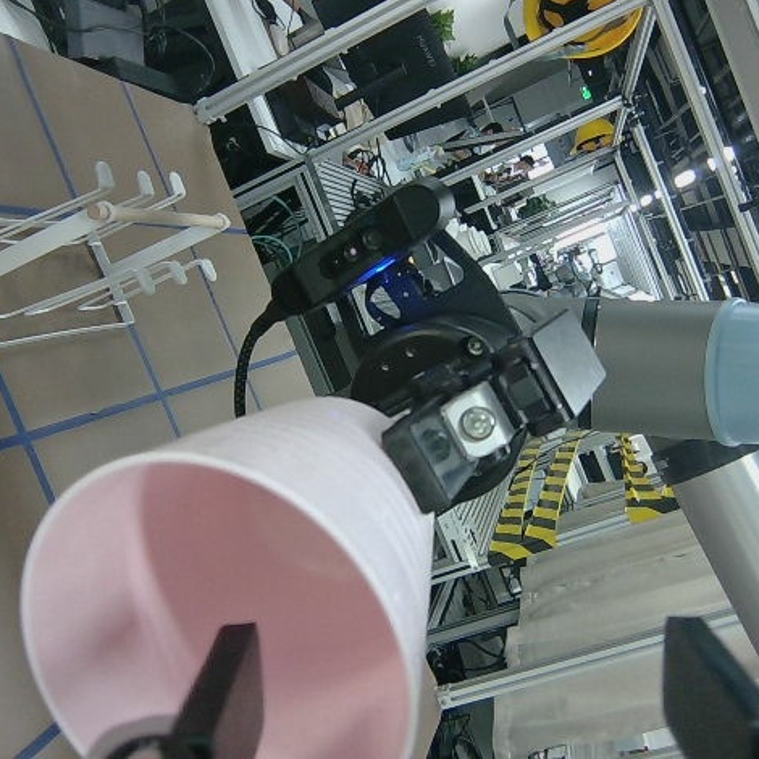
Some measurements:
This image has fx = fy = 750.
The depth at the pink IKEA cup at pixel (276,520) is 21.1 centimeters.
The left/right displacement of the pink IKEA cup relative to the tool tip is 4.8 centimeters left.
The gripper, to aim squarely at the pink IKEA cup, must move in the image up.
